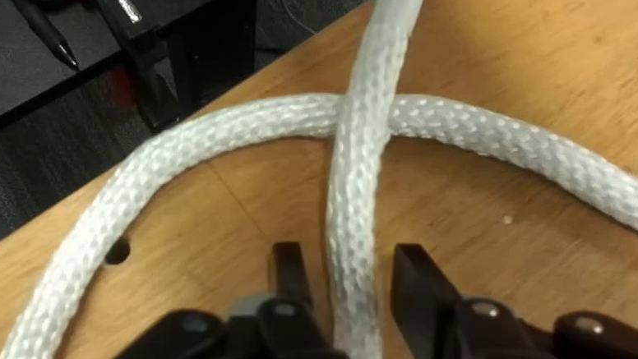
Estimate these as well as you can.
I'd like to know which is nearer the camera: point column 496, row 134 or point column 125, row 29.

Point column 496, row 134.

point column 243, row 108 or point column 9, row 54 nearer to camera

Point column 243, row 108.

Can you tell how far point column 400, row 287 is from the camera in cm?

Approx. 16.9 centimeters.

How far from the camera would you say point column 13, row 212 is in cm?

Approx. 104.7 centimeters.

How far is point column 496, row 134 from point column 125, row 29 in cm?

Approx. 21.3 centimeters.

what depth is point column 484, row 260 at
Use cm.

Approx. 19.2 centimeters.

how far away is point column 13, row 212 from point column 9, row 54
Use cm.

Approx. 80.5 centimeters.

